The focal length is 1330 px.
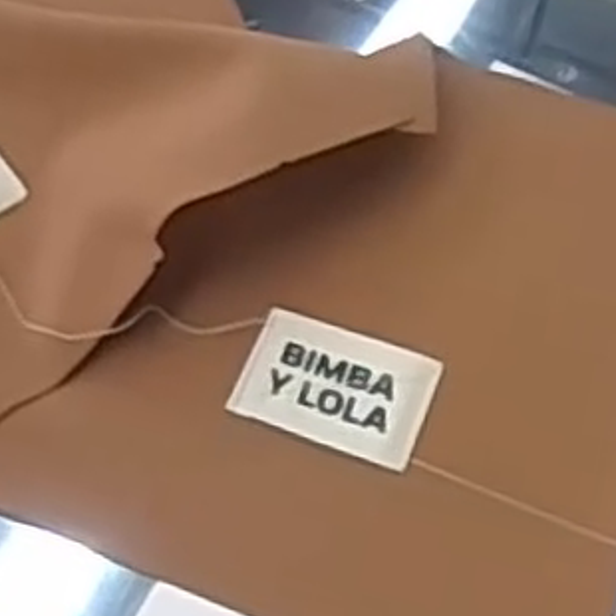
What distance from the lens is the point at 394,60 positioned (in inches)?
18.14

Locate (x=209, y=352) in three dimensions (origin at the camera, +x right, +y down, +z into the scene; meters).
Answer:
(-0.032, 0.014, 0.430)

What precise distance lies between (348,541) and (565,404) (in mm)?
82

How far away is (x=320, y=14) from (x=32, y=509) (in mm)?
227

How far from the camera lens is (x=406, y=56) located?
46.2cm

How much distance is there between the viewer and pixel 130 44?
1.538 ft

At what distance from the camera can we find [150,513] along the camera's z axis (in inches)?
15.79

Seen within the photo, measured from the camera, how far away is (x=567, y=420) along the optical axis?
42.4cm

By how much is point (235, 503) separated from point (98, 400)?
0.055 metres

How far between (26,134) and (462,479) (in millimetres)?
190

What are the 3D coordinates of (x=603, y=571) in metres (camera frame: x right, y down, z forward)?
(0.085, 0.076, 0.401)

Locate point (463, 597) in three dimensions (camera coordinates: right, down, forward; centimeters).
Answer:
(4.5, 8.4, 39.8)

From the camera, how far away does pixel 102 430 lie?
0.414 metres

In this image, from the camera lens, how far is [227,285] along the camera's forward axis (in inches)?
17.50

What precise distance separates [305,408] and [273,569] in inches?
2.06

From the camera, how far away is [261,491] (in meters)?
0.408

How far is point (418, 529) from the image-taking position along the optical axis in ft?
1.334

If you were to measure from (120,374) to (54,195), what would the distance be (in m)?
0.071
